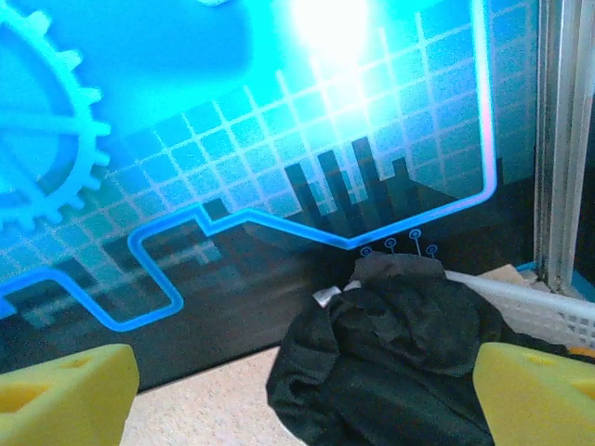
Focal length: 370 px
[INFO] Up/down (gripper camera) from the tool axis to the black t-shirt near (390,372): Down.
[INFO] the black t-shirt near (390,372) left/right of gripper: Right.
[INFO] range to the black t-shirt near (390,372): 0.371 m.
